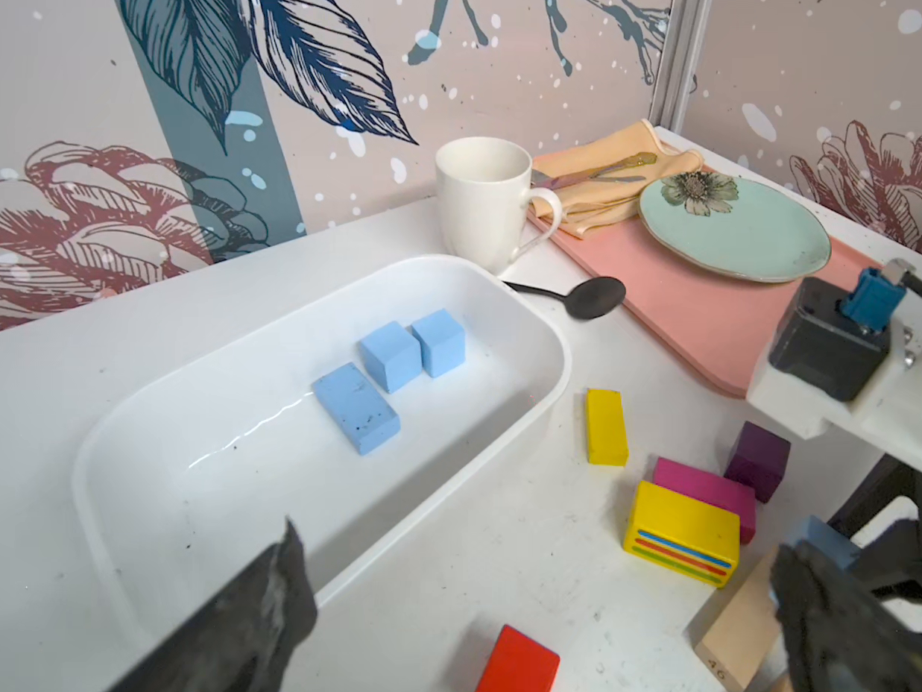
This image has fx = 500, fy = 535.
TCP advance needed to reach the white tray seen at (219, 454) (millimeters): 170
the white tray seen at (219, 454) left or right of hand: left
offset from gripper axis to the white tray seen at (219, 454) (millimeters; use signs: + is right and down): (-197, 144)
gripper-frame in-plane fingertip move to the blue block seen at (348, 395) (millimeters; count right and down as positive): (-126, 130)
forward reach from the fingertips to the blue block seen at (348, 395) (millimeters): 206
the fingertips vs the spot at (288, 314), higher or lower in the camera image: lower
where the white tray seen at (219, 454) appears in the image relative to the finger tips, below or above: above
